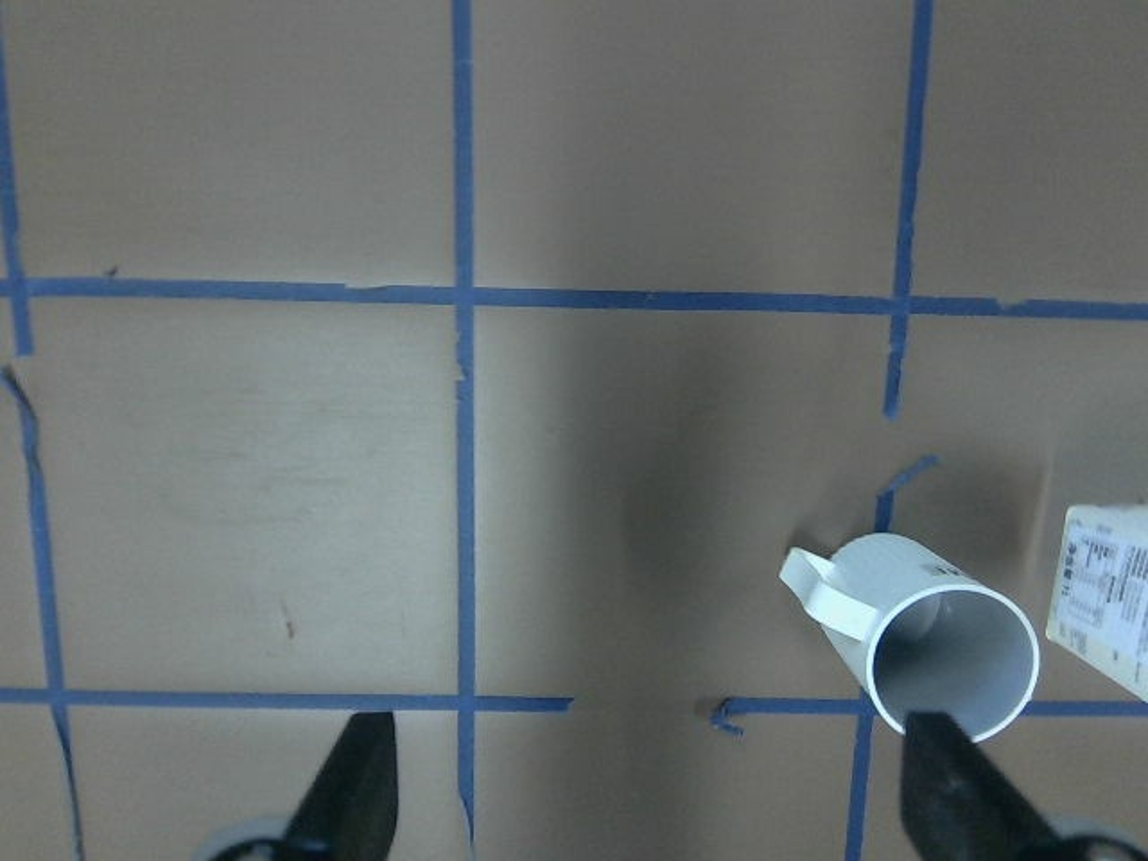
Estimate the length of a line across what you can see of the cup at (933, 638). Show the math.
Physical size ~ 11.7 cm
Endpoints: (859, 538), (999, 728)
Size in the image = sqrt((999 - 859)**2 + (728 - 538)**2) = 236 px
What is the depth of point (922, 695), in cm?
44.5
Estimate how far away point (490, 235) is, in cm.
44.9
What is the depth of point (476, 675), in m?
0.49
